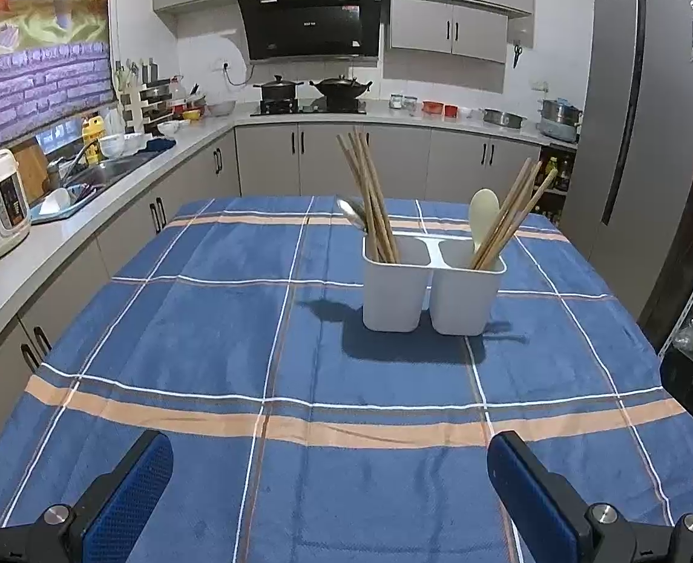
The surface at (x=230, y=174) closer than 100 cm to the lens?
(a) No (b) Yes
(a)
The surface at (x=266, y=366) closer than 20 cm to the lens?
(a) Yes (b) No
(b)
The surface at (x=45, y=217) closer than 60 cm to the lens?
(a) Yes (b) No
(b)
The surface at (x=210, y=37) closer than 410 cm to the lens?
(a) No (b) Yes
(b)
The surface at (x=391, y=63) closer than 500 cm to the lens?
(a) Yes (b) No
(a)
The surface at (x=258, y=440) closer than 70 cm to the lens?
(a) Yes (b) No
(a)
